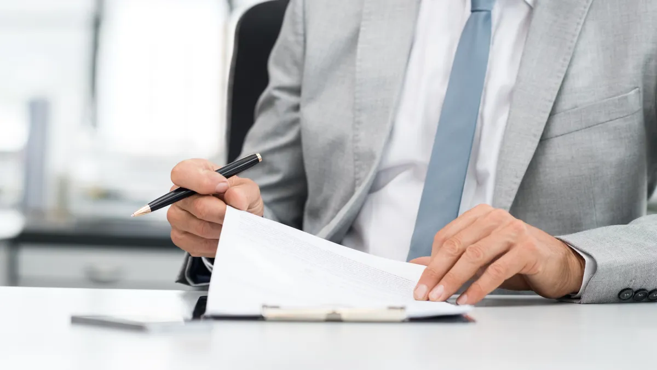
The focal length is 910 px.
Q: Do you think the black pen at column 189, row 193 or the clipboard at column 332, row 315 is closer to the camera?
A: clipboard
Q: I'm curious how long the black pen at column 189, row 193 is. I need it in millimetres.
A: 141
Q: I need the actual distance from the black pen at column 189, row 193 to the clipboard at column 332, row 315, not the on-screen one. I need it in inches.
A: 10.4
